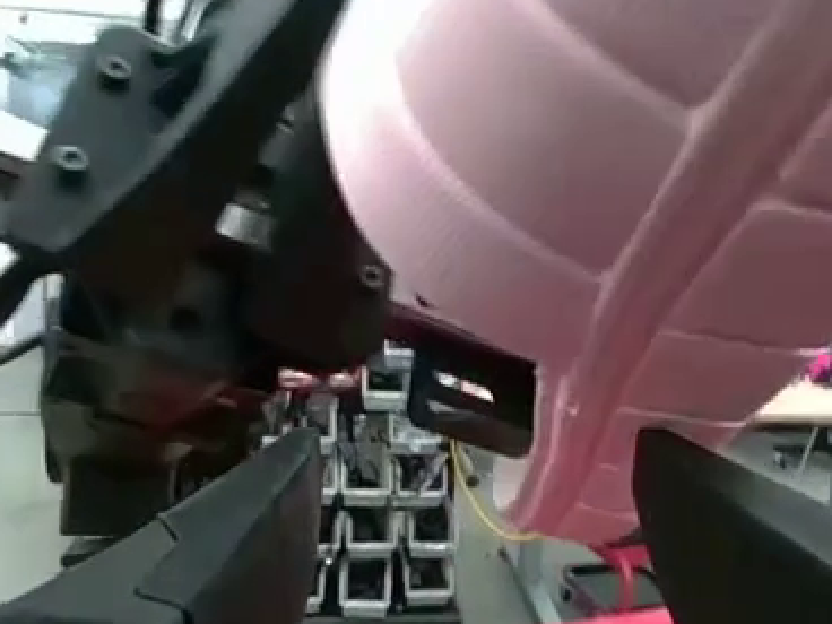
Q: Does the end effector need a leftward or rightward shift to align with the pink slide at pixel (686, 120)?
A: right
